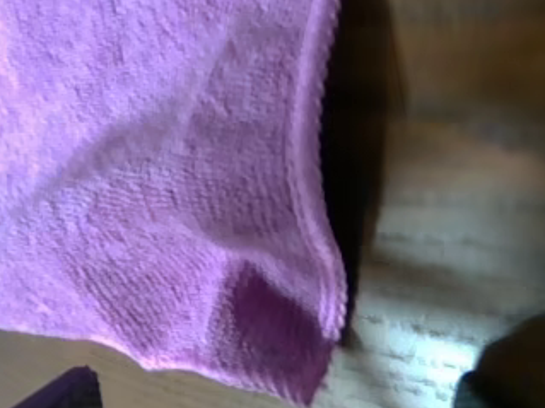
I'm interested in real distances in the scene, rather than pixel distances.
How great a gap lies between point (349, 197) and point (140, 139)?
5.3 centimetres

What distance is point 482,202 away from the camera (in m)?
0.087

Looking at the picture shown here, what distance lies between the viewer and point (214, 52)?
11.3cm

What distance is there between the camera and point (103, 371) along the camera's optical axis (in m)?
0.171

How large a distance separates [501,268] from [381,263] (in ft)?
0.070

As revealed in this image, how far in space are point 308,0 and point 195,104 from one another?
3.3cm

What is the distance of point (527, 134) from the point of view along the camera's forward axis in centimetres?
8.1

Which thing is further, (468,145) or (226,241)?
(226,241)

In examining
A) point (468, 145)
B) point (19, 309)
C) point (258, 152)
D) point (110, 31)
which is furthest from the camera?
point (19, 309)

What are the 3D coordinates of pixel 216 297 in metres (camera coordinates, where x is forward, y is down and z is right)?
(0.118, 0.020, -0.012)

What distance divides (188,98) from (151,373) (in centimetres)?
8.1

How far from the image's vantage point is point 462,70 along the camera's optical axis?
8.5 cm

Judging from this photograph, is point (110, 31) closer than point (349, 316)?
No

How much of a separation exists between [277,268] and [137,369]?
0.072 meters

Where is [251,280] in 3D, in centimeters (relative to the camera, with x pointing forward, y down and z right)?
(11.4, 1.6, -0.4)

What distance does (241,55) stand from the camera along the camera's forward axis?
10.8cm

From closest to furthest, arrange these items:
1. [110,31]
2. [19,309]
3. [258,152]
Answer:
[258,152], [110,31], [19,309]

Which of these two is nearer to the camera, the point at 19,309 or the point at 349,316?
the point at 349,316

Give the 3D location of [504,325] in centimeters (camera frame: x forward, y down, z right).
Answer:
(8.9, 2.0, 3.8)

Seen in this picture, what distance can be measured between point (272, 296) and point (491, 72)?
59mm

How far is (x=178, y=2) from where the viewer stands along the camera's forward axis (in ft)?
0.383

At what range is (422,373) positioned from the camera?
0.100 m

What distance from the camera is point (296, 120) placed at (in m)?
0.100
